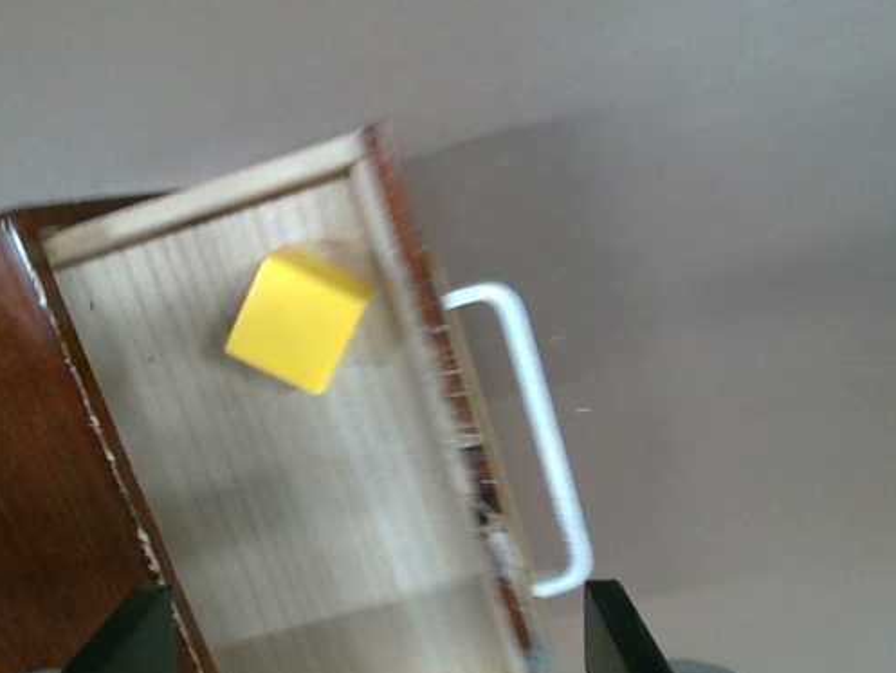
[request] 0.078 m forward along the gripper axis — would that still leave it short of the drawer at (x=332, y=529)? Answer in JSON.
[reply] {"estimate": true}
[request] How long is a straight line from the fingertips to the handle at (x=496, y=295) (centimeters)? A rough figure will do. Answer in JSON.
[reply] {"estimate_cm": 20}
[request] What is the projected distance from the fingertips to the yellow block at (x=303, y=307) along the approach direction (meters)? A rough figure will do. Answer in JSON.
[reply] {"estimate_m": 0.15}
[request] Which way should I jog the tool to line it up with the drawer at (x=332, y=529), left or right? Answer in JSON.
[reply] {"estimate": "left"}
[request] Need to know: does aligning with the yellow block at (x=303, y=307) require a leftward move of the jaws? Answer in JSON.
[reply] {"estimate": true}
